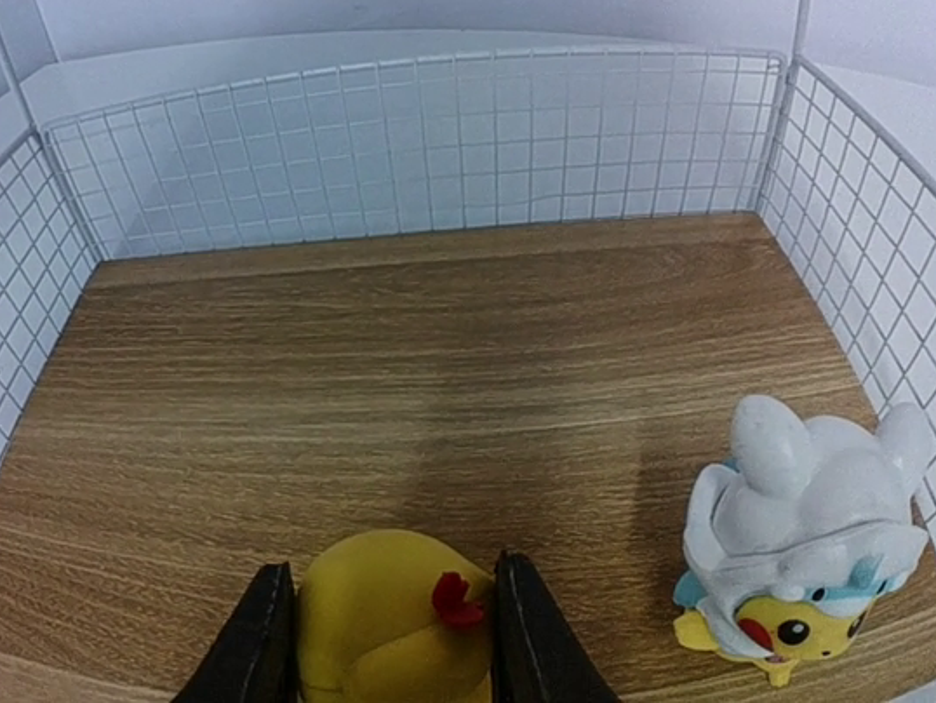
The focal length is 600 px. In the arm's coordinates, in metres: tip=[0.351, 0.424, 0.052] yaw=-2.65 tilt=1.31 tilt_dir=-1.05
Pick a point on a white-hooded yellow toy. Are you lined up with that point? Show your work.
White-hooded yellow toy: at (801, 533)
Where the gripper would land if lowered vertically: (389, 591)
Offset right in the picture ~ 0.065 m
Offset up in the picture ~ -0.008 m, after correcting for the viewing angle (in raw pixels, the point is above the landing spot)
Picture right, in the arm's axes = (cos(yaw), sin(yaw)) = (cos(-2.65), sin(-2.65)) = (-0.882, -0.472)
Picture up, in the arm's axes = (-sin(yaw), cos(yaw)) = (0.472, -0.882)
Move = offset right * picture right + offset up * picture up = 0.065 * (-0.882, -0.472) + (-0.008) * (0.472, -0.882) = (-0.061, -0.024) m
Goal = tip + move = (0.351, 0.424) + (-0.061, -0.024) = (0.290, 0.400) m
Length of the move = sqrt((-0.061)**2 + (-0.024)**2) = 0.066 m
Lined up (within 0.02 m)? 0.066 >= 0.02, so no
